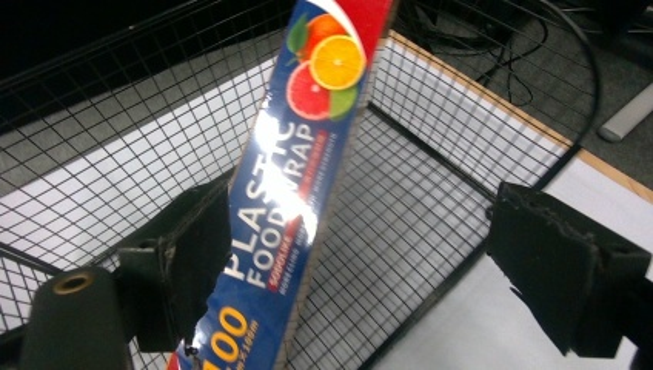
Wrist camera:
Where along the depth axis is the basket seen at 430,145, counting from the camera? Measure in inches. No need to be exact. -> About 13 inches.
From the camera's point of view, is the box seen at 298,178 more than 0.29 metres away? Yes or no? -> no
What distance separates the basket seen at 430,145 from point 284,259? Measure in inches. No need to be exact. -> About 9 inches, straight-line.
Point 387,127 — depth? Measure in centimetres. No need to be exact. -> I'd estimate 35 centimetres.
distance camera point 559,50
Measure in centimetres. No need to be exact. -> The camera is 139 centimetres from point 559,50.
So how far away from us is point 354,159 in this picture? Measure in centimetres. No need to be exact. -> Point 354,159 sits about 33 centimetres away.
